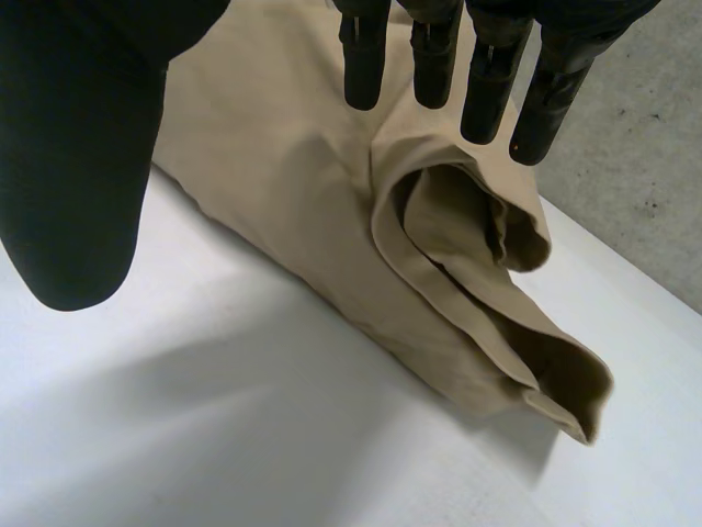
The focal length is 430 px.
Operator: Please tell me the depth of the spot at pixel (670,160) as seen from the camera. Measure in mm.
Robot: The depth is 563 millimetres.
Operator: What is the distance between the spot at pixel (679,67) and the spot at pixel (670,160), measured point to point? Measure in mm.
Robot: Just about 115 millimetres.
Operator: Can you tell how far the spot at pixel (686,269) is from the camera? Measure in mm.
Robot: About 570 millimetres.
